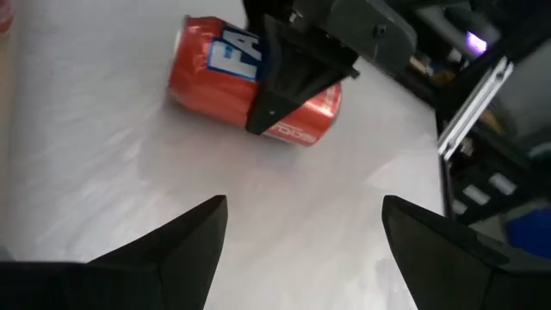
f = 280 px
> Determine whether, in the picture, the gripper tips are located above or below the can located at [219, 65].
below
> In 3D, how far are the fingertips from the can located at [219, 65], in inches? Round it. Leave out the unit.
4
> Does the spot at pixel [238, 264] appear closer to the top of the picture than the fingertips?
no
